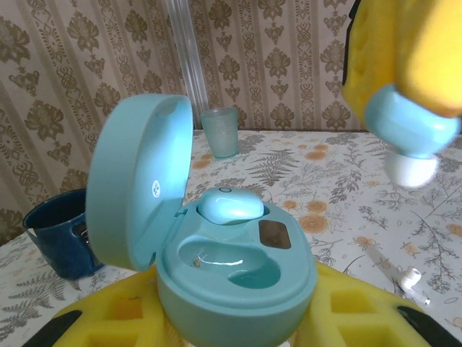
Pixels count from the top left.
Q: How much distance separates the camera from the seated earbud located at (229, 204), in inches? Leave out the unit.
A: 3.3
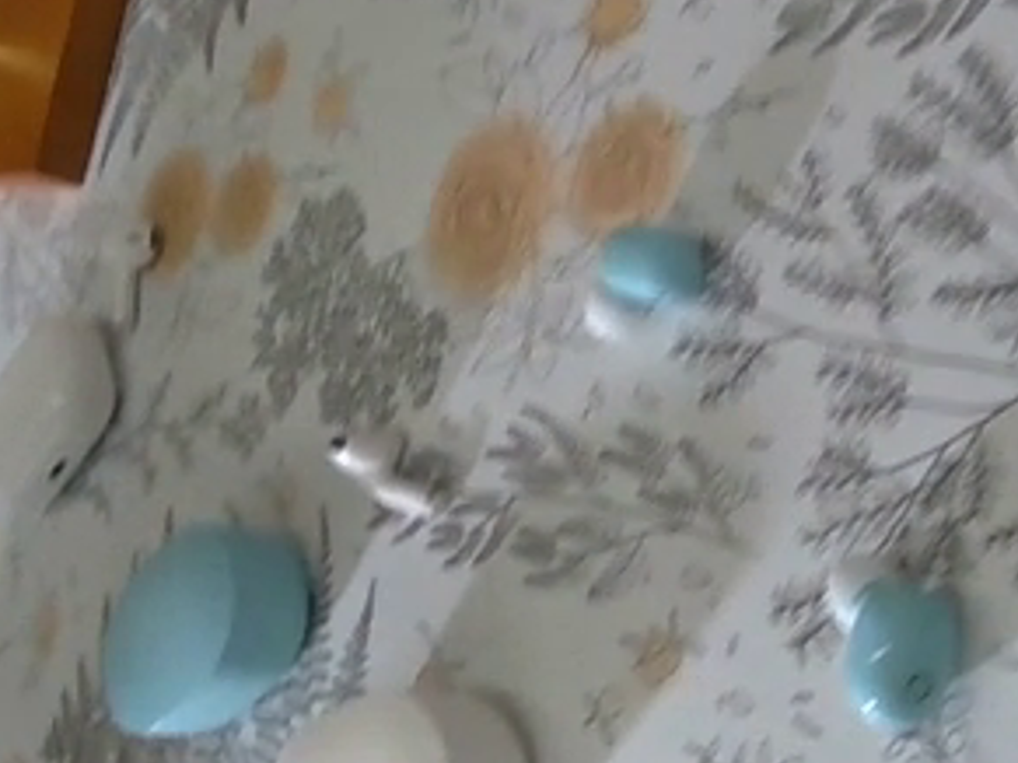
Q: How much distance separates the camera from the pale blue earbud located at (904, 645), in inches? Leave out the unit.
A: 8.0
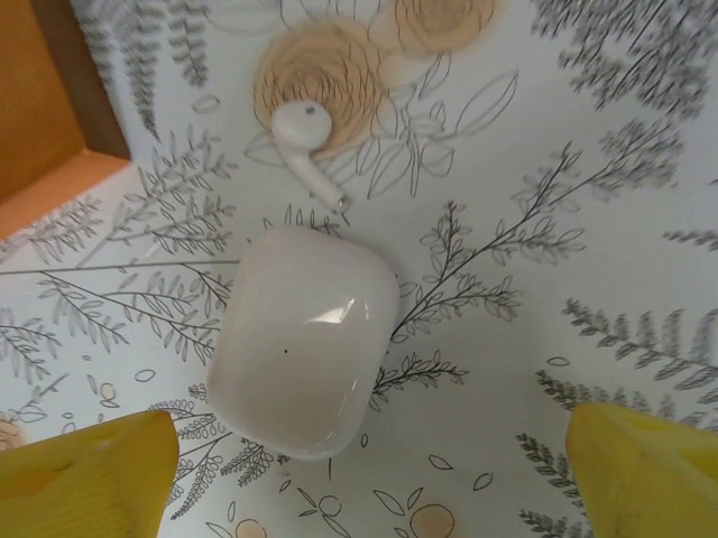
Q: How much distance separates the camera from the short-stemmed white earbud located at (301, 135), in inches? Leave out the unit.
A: 4.7
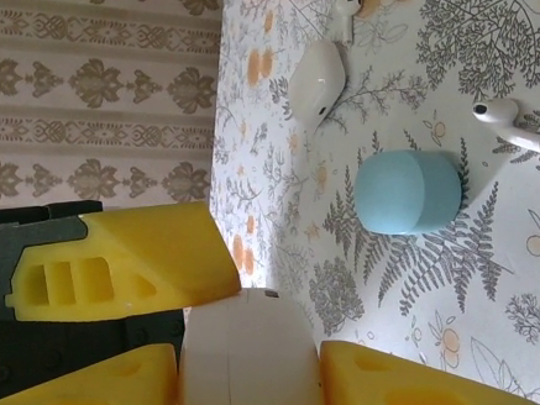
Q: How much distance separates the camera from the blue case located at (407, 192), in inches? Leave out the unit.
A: 8.6
